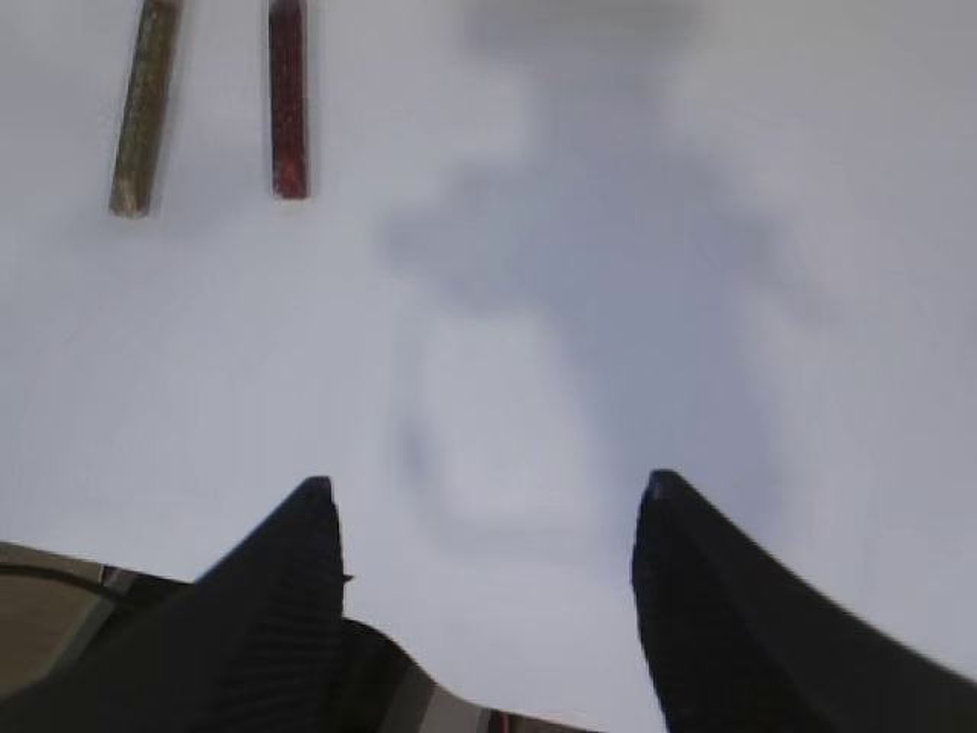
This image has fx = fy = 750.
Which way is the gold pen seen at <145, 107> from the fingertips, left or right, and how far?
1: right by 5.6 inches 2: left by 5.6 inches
2
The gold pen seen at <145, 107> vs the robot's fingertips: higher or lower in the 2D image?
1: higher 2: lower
1
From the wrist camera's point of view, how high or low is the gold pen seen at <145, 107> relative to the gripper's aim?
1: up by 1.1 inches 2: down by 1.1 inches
1
